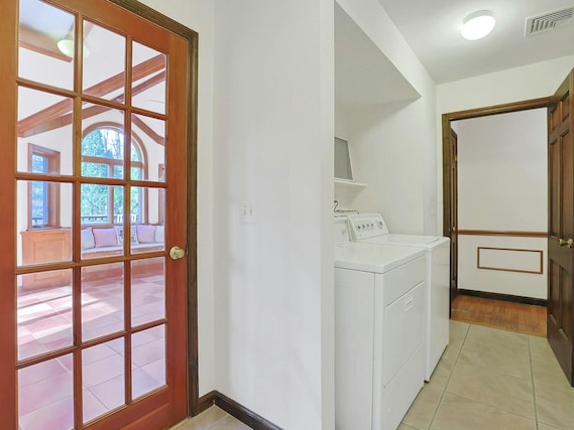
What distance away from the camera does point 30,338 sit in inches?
48.0

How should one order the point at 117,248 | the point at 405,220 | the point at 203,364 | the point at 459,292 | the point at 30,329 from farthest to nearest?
1. the point at 459,292
2. the point at 405,220
3. the point at 203,364
4. the point at 117,248
5. the point at 30,329

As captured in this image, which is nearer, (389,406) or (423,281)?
(389,406)

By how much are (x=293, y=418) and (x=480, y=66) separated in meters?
3.20

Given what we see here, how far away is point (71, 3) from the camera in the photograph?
1.28 meters

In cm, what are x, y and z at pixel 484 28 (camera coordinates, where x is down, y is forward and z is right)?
(-126, 214, 133)

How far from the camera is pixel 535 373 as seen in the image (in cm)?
218

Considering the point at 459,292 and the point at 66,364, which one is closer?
the point at 66,364

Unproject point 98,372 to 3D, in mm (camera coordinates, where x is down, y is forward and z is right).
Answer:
(702, 1417, -841)

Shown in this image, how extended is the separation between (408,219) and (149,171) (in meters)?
2.22

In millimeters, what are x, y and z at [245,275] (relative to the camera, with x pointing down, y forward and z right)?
(318, 1663, -216)

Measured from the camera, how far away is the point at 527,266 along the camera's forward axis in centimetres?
374

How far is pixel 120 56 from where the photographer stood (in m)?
1.45

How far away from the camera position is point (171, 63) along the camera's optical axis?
1.61 meters

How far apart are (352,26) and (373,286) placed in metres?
1.37

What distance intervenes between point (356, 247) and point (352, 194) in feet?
3.85

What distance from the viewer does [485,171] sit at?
396 cm

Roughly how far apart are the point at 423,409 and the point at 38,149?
2.27 metres

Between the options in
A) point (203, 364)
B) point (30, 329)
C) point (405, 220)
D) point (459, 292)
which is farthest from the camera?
point (459, 292)

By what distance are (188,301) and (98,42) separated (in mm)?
1289

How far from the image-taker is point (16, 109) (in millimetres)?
1173

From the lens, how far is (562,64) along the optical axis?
2.73m

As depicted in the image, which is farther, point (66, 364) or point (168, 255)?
point (168, 255)
